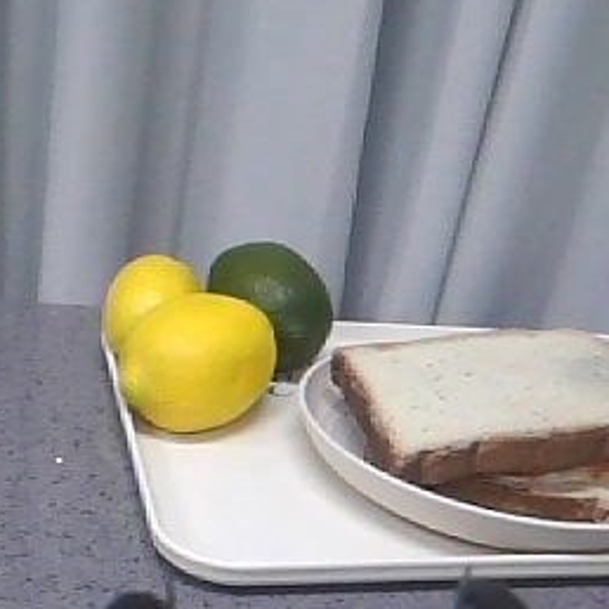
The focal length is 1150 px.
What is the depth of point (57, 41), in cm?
65.3
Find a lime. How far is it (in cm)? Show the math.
Location: (263, 272)
Endpoints: (234, 245), (317, 348)
Size in the image = √((317 - 234)² + (348 - 245)²) = 132 px
Real size ≈ 7.3 cm
Distance from the camera = focal length × real size / size in the image = 1150 × 7.3 / 132 = 63.6 cm
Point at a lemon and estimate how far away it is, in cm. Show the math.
Location: (199, 355)
Endpoints: (119, 362), (274, 362)
Size in the image = 274 - 119 = 155 px
Real size ≈ 7.4 cm
Distance from the camera = focal length × real size / size in the image = 1150 × 7.4 / 155 = 54.9 cm
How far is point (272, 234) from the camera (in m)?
0.724
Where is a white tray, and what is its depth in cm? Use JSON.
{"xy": [246, 508], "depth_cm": 49.3}
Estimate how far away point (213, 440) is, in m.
0.548
